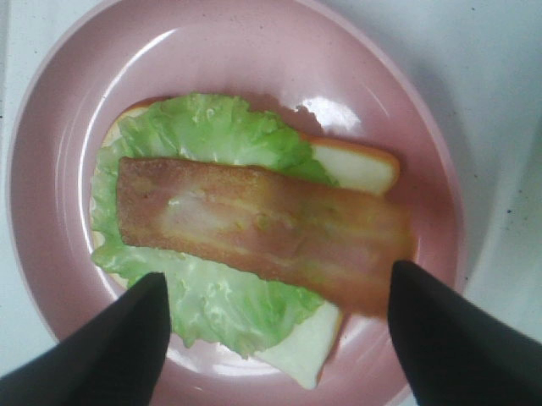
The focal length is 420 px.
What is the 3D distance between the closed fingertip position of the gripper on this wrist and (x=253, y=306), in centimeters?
6.2

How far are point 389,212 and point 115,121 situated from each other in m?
0.127

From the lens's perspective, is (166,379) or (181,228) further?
(166,379)

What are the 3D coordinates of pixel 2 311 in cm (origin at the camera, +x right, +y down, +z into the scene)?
(-17.2, 8.0, 27.4)

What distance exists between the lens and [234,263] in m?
0.175

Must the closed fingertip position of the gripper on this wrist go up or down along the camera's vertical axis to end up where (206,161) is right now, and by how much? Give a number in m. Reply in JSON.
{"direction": "up", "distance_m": 0.041}

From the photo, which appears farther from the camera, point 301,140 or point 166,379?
point 166,379

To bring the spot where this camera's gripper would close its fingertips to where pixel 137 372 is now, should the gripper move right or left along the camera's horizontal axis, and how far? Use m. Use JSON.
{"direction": "left", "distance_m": 0.030}

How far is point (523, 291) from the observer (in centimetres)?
17.9

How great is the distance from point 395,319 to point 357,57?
9.6 centimetres

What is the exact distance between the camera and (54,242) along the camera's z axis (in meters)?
0.221

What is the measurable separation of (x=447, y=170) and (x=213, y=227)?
9.2cm

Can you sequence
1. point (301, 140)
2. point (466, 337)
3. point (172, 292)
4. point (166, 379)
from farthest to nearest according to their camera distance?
point (166, 379)
point (172, 292)
point (301, 140)
point (466, 337)

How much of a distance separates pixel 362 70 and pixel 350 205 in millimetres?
52

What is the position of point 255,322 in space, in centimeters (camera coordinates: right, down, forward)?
(-0.7, 5.8, 18.0)

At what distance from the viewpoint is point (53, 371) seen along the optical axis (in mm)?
72

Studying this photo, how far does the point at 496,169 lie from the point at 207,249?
0.122 meters

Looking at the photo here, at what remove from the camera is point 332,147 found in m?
0.167

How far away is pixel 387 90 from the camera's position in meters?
0.159

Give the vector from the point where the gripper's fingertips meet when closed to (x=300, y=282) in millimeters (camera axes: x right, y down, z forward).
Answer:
(11, 7, 47)

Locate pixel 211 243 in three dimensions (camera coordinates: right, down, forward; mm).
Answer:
(-25, 24, 177)

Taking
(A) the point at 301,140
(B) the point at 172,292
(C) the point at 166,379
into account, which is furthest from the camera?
(C) the point at 166,379

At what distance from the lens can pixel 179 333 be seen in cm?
19.5

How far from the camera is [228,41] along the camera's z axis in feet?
0.615

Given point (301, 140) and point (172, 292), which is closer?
point (301, 140)

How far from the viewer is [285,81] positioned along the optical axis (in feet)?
0.606

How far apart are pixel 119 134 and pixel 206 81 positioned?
0.045 meters
